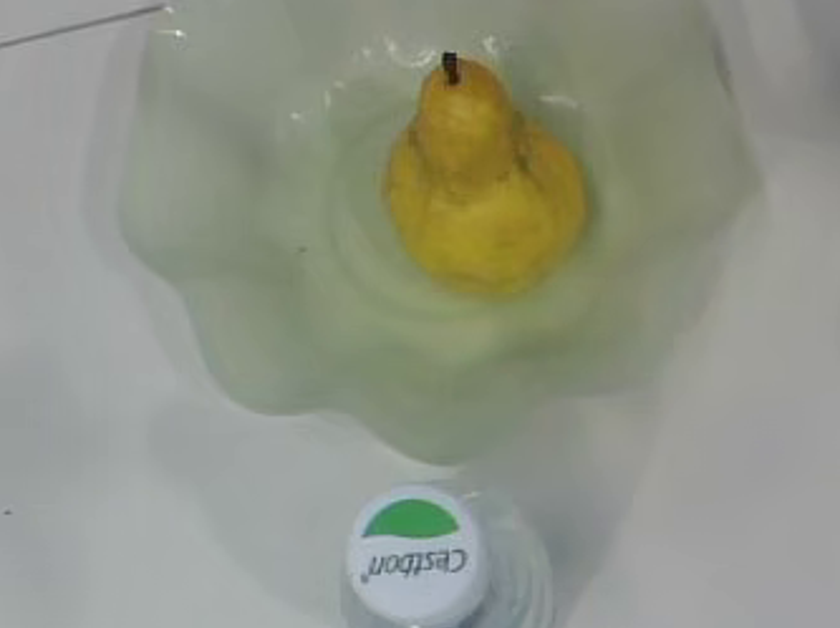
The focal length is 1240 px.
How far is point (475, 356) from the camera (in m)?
0.465
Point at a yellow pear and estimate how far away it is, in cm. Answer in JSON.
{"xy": [480, 185], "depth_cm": 41.2}
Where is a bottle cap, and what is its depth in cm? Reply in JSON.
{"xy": [414, 558], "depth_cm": 27.7}
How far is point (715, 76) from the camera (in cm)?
44.1
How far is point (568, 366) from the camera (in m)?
0.437
